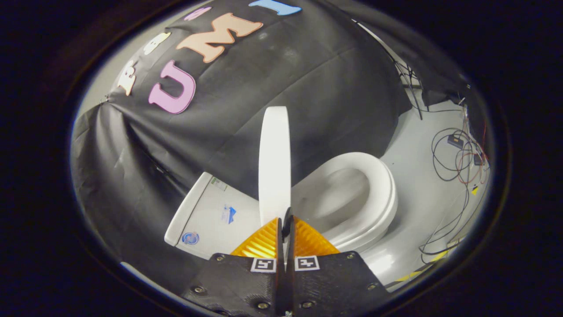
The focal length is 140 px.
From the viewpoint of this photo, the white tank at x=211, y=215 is thirty-nine centimetres away.
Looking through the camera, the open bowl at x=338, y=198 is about forty-eight centimetres away.
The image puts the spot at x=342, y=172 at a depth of forty-five centimetres.
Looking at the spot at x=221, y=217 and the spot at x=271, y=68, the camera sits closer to the spot at x=221, y=217.
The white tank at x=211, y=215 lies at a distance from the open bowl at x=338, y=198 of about forty-four centimetres.
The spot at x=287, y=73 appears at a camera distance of fifty-four centimetres.
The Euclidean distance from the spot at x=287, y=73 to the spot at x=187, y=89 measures fifty-three centimetres.
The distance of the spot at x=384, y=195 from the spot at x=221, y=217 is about forty-eight centimetres.
